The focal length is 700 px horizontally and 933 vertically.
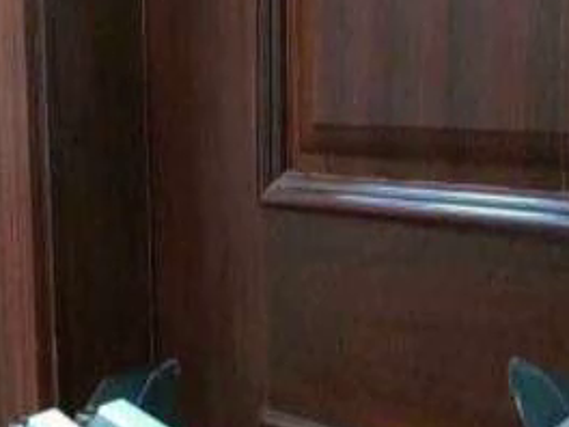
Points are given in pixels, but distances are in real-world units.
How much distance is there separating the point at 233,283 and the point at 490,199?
206mm

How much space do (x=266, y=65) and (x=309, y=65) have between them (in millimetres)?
36

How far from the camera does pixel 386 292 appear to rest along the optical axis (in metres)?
0.469

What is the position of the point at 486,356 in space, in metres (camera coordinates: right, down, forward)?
(0.124, 0.066, 0.435)

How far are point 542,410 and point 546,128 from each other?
0.260 m

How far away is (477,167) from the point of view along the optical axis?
428 mm

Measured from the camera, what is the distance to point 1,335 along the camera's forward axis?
0.520 m

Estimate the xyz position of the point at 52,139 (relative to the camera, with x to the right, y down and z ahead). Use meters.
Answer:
(-0.166, -0.041, 0.502)

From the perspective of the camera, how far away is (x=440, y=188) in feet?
1.453

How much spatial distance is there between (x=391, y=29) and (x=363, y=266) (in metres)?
0.121

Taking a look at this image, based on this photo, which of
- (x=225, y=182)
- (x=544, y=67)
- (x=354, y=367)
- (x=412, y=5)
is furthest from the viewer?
(x=225, y=182)

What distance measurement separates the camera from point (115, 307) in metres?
0.555

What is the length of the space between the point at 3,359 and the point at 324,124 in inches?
10.50

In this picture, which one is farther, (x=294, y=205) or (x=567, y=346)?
(x=294, y=205)

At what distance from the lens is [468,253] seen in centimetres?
43.5

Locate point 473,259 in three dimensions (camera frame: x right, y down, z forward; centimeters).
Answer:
(11.6, 2.1, 43.4)

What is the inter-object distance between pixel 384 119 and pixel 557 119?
11.0 cm

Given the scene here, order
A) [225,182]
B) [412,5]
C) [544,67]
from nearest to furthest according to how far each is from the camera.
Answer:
[544,67] → [412,5] → [225,182]

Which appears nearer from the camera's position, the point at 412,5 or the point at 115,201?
the point at 412,5

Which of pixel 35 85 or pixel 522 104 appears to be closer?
pixel 522 104

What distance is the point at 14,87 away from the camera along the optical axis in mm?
492

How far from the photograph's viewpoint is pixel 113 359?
556 mm

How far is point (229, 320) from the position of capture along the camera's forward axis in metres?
0.544
